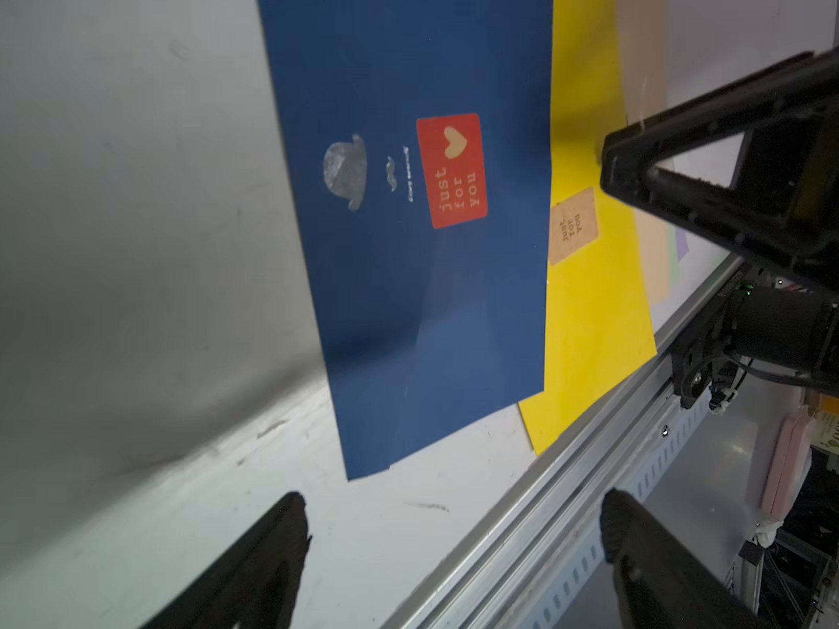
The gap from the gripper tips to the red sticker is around 0.115 meters.
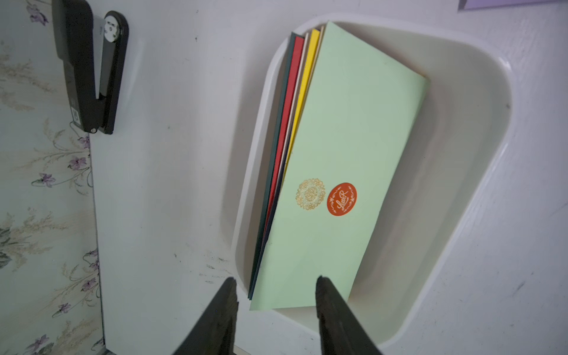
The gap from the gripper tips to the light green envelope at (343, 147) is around 0.105 meters.
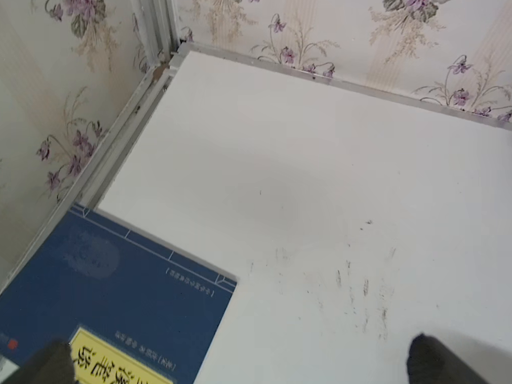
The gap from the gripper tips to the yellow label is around 0.225 meters.
